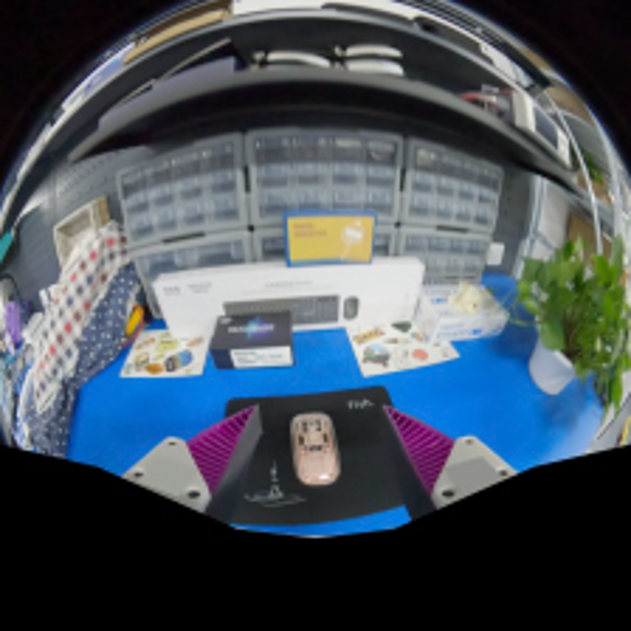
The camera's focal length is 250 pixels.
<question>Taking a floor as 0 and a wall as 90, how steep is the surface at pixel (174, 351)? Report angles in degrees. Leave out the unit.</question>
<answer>0</answer>
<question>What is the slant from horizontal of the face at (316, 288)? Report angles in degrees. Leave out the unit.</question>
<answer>89</answer>
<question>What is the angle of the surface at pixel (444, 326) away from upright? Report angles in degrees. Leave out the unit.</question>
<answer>2</answer>
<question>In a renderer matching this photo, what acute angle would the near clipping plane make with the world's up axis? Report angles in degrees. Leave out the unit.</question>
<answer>36</answer>
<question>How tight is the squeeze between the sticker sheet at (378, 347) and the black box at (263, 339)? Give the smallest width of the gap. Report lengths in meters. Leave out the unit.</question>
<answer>0.114</answer>
